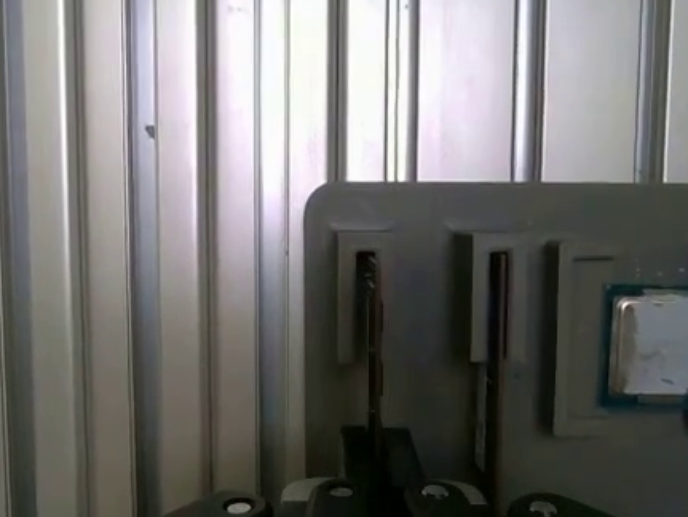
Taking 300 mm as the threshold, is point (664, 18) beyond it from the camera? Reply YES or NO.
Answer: NO
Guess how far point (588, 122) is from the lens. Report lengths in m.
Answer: 0.197
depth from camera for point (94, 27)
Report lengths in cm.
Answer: 18.8
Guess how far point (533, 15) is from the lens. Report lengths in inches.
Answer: 7.7
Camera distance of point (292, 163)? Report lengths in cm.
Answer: 19.3
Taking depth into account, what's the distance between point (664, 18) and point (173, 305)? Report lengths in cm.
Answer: 17.6
